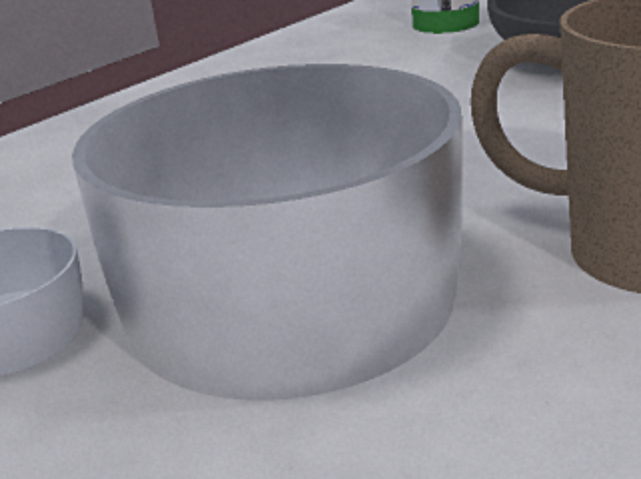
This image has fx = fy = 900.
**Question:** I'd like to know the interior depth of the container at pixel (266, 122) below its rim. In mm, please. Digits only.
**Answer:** 62

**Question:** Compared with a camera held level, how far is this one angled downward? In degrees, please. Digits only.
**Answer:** 27

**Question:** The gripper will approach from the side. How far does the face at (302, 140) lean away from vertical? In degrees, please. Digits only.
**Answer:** 2

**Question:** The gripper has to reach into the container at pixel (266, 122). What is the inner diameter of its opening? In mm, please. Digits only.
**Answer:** 118

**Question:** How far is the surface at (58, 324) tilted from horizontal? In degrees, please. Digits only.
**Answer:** 79

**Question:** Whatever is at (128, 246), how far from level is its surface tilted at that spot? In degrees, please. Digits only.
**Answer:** 89

